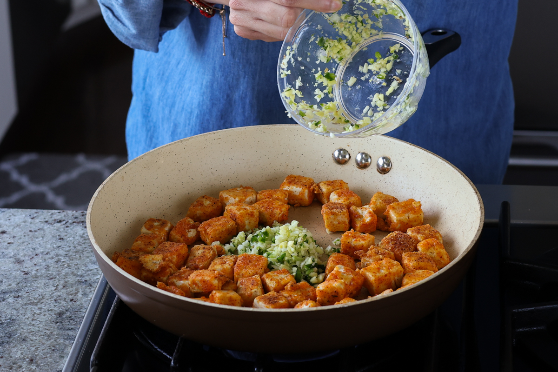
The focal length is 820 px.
What would you say the width of the black pan handle is?
(A) 43 millimetres
(B) 29 millimetres
Answer: (B) 29 millimetres
If I'm looking through this camera, how far away is the black pan handle?
(A) 661 millimetres
(B) 175 millimetres
(C) 341 millimetres
(D) 90 millimetres
Answer: (A) 661 millimetres
